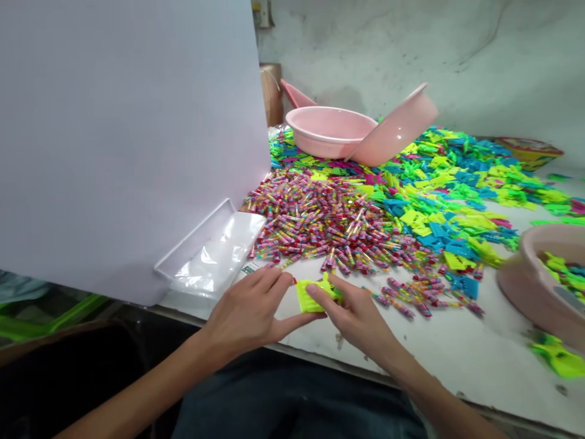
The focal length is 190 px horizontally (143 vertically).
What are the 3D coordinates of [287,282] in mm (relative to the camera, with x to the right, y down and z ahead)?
(-6, 104, 243)

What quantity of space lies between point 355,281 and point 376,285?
0.139 feet

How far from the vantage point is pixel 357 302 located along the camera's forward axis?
22.1 cm

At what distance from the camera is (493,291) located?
39.3 cm

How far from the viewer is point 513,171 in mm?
697

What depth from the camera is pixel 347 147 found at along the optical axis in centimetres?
62.7

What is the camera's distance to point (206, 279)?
1.156ft

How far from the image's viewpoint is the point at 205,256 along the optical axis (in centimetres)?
39.1

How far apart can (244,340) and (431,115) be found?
0.789 m

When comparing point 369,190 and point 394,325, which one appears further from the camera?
point 369,190

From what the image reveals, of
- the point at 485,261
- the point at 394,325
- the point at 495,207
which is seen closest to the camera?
the point at 394,325

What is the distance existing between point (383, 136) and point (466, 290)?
0.554 metres

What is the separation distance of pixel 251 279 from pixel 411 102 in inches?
27.52

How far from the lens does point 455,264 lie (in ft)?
1.365

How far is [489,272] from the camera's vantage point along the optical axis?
0.425 metres

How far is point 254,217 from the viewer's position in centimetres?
47.8

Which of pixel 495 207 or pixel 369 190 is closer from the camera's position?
pixel 369 190

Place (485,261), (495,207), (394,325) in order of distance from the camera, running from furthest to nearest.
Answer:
(495,207) → (485,261) → (394,325)

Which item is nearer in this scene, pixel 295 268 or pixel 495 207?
pixel 295 268

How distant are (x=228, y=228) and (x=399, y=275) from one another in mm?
406

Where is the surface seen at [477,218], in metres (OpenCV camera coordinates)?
(0.557, -0.006, 0.565)

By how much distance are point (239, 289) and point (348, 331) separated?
0.136m

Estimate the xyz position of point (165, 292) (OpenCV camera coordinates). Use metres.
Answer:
(-0.225, 0.171, 0.348)
